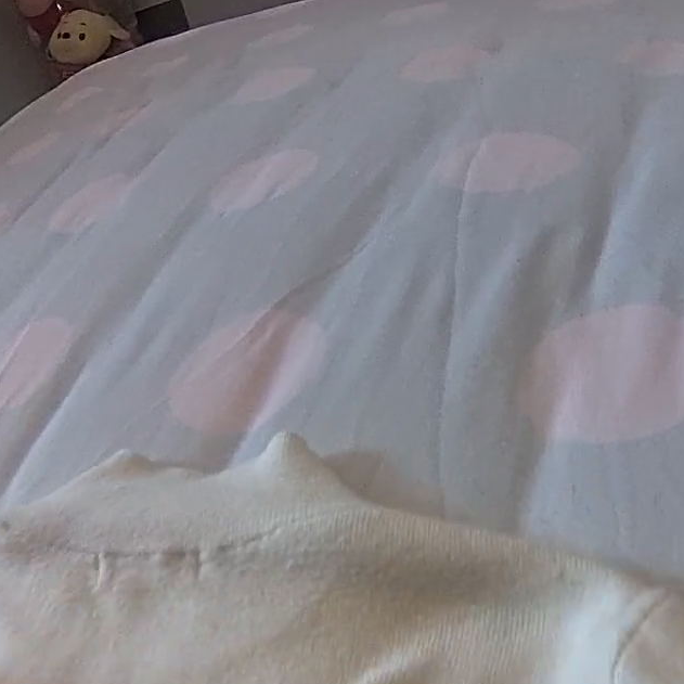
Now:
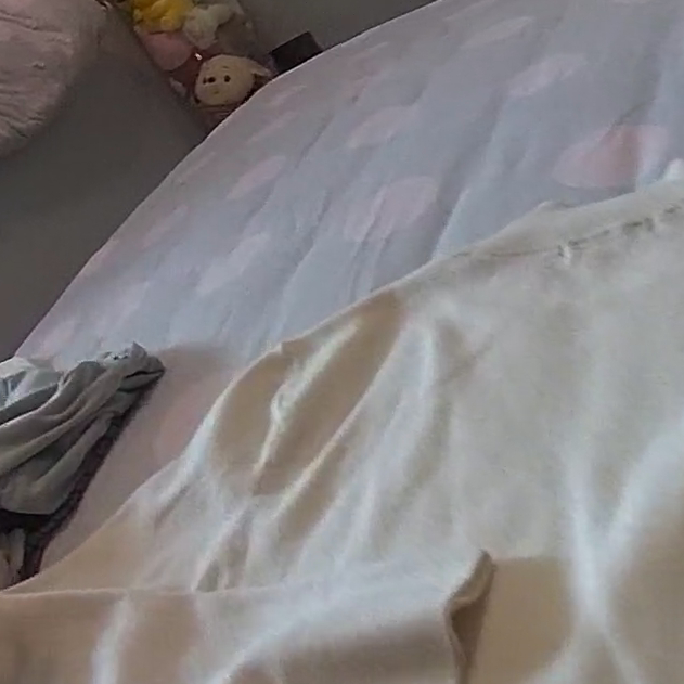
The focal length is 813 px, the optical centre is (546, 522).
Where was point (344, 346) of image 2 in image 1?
out of view
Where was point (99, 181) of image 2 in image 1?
out of view
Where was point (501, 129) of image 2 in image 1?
[170, 266]
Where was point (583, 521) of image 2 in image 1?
out of view
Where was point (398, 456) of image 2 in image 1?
out of view
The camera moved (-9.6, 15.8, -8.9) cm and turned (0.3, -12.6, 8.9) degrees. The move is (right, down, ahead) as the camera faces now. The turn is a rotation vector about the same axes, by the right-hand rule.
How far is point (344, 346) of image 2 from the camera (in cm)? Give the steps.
In image 1: out of view, so can't triangulate
Estimated depth: about 38.2 cm
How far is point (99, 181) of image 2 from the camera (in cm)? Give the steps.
In image 1: out of view, so can't triangulate
Estimated depth: about 156.9 cm
